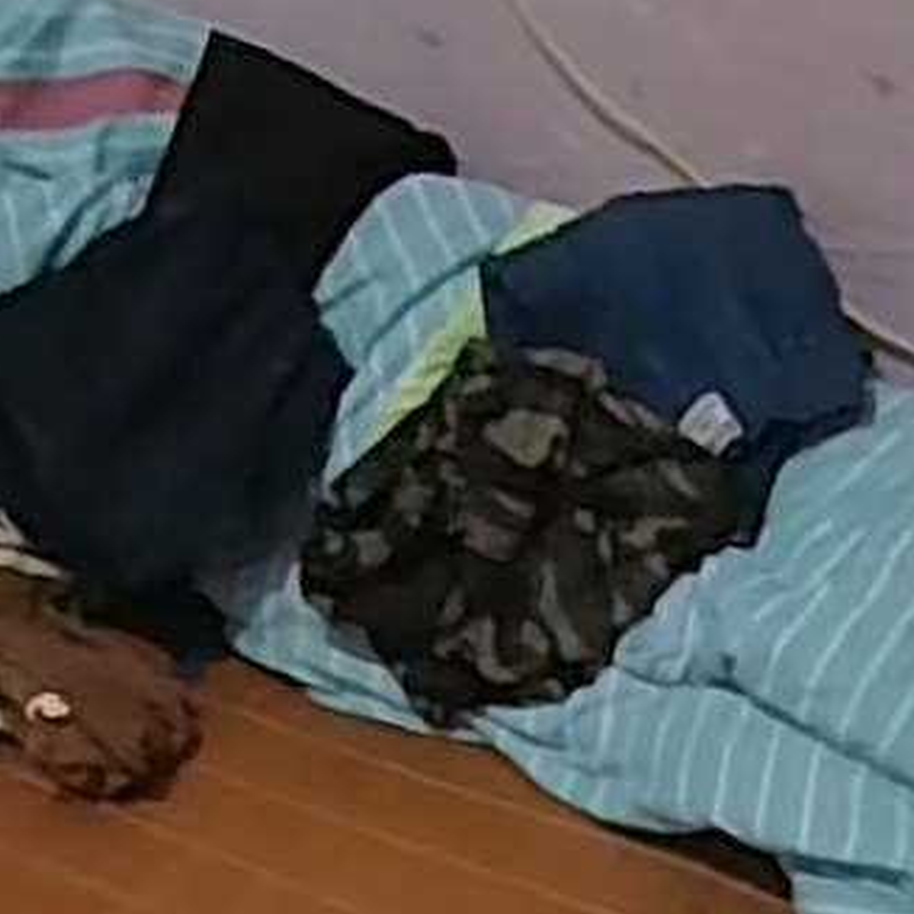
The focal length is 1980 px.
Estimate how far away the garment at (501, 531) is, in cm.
147.6
